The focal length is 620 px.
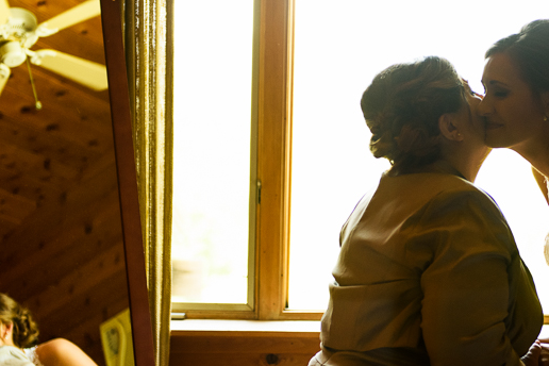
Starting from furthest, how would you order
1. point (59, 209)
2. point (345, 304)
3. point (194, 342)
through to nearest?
point (194, 342)
point (59, 209)
point (345, 304)

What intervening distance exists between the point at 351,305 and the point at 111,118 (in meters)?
1.13

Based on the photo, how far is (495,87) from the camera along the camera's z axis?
4.26 ft

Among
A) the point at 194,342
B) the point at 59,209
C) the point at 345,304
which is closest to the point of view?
the point at 345,304

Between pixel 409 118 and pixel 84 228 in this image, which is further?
pixel 84 228

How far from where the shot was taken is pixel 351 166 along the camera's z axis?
233 centimetres

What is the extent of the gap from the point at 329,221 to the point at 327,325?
125cm

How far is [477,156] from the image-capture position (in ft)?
4.02

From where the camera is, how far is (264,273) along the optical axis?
2.33 meters

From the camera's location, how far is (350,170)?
233 cm

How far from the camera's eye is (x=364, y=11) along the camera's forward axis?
227cm

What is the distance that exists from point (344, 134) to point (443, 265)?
55.6 inches

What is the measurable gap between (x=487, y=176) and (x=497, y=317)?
1426 millimetres

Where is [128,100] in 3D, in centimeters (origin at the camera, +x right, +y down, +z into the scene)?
(-44, -25, 192)

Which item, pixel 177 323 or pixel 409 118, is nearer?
pixel 409 118

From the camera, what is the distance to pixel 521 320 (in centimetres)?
106

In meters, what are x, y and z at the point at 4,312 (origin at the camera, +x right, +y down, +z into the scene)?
(-0.73, 0.35, 1.79)

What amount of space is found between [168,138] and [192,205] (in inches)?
12.7

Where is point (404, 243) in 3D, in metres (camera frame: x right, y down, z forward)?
(0.21, 0.10, 1.00)

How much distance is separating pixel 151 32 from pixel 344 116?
29.5 inches

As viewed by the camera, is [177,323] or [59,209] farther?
[177,323]

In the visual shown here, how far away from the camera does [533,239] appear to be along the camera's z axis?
229 cm

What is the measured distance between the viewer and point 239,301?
237 cm
